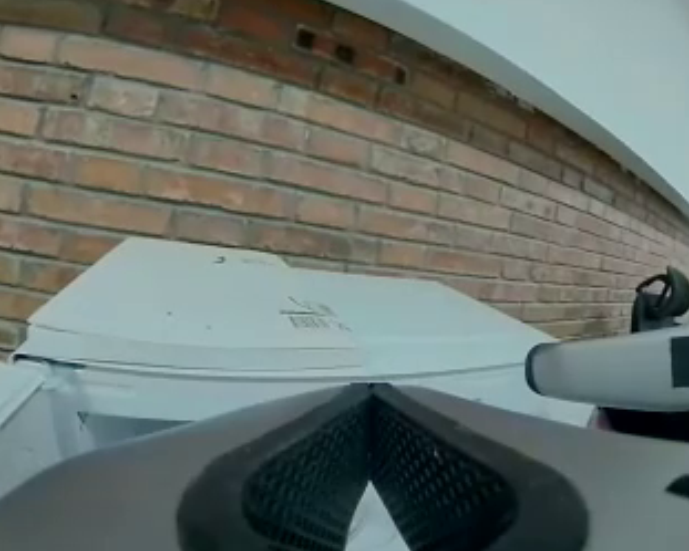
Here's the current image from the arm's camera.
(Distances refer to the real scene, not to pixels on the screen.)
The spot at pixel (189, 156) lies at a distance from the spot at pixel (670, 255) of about two hundred twenty-seven centimetres.
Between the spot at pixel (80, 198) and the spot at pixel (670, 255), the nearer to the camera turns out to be the spot at pixel (80, 198).
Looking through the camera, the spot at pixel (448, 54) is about fifty-three centimetres away.
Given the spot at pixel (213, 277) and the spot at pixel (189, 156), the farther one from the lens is the spot at pixel (189, 156).
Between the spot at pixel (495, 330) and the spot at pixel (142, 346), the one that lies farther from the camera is the spot at pixel (495, 330).
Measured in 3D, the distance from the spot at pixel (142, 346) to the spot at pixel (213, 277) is fourteen centimetres.
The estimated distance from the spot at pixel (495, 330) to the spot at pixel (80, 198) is fifty-eight centimetres.
